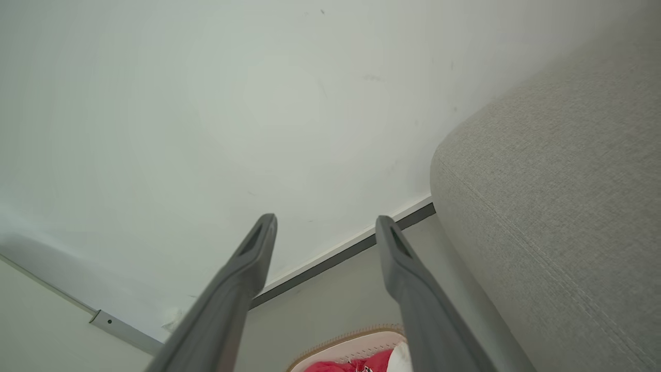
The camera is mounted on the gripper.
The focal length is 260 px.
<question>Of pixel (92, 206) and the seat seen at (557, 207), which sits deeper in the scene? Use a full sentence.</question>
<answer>Out of pixel (92, 206) and the seat seen at (557, 207), the one further from the camera is pixel (92, 206).</answer>
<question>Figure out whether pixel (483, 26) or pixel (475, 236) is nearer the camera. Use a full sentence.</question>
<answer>Depth-wise, of pixel (475, 236) and pixel (483, 26), the nearer is pixel (475, 236).</answer>
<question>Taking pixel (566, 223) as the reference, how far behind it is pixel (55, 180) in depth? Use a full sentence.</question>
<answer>The depth of pixel (55, 180) exceeds that of pixel (566, 223) by 47 cm.</answer>
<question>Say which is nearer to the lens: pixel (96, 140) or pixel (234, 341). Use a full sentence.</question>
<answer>Looking at pixel (96, 140) and pixel (234, 341), what sits nearer the lens is pixel (234, 341).</answer>
